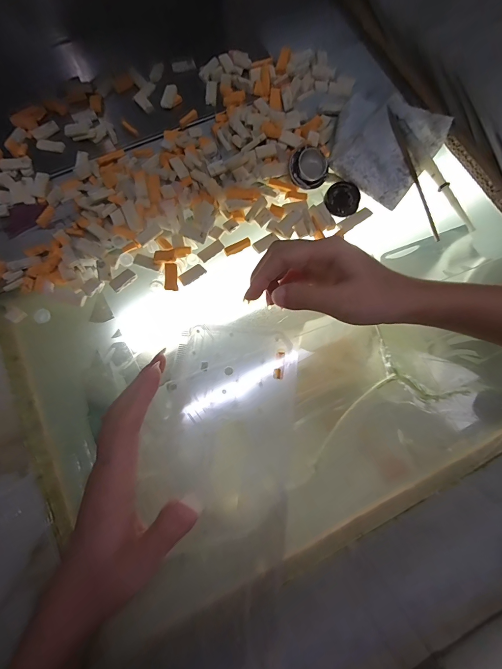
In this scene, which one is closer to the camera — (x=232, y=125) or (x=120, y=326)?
(x=120, y=326)

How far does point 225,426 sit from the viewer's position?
244mm

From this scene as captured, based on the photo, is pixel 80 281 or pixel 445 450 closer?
pixel 445 450

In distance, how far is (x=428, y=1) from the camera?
49.9 cm

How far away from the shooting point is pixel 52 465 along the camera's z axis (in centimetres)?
23.9

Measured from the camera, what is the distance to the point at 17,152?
12.08 inches

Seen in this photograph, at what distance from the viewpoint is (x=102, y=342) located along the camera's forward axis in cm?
26.7

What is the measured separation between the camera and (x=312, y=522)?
0.224 m

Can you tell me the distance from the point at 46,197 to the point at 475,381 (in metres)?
0.405

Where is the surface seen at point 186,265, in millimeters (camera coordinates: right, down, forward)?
(-56, -59, 277)

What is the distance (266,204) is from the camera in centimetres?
29.1

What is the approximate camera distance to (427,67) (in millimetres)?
310

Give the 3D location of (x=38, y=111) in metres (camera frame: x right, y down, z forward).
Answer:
(-0.210, -0.219, 0.317)

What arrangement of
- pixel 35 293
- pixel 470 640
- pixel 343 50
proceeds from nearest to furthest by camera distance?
pixel 470 640 → pixel 35 293 → pixel 343 50

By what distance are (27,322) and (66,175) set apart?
0.470ft

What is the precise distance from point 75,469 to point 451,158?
433mm

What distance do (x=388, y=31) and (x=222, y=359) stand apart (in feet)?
1.246

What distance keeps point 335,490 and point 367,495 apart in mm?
24

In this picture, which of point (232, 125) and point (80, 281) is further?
point (232, 125)

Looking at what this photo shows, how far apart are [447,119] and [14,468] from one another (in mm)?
471

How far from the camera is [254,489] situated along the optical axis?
23.0 centimetres

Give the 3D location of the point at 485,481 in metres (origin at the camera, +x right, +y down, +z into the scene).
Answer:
(0.170, 0.106, 0.233)

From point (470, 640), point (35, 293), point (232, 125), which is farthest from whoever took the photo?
point (232, 125)
